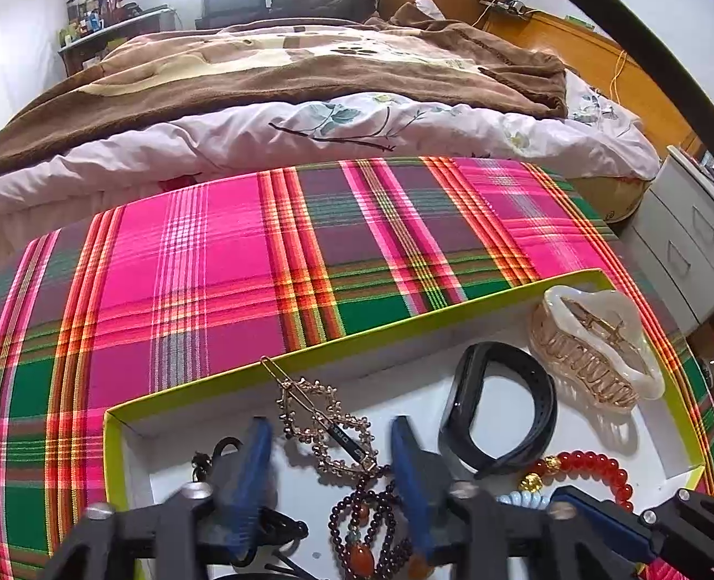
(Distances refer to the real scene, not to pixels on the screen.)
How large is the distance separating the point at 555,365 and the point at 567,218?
18.3 cm

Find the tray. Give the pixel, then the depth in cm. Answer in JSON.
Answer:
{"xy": [204, 386], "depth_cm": 11.3}

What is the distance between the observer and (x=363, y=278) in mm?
195

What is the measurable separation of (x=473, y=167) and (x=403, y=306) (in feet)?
0.637

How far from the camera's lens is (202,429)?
126 millimetres

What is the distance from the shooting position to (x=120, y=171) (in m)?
0.400

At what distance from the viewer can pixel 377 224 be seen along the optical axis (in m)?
0.227

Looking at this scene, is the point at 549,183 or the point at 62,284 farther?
the point at 549,183

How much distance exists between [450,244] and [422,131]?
0.372 m

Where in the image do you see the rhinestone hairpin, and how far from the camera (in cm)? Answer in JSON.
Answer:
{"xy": [324, 430], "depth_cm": 12.6}

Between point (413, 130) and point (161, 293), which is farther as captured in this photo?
point (413, 130)

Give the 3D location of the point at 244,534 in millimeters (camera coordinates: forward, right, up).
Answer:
(61, -26, -57)

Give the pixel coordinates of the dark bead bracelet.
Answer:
[364, 534]

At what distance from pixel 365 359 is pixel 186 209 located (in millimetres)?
176

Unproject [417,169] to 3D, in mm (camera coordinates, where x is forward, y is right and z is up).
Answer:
(282, 53, 106)

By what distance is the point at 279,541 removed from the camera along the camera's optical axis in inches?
3.87

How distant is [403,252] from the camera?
212 mm

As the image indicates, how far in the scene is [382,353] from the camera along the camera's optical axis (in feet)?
0.471

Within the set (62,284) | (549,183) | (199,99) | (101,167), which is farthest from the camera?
(199,99)

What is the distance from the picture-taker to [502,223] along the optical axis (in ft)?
0.816
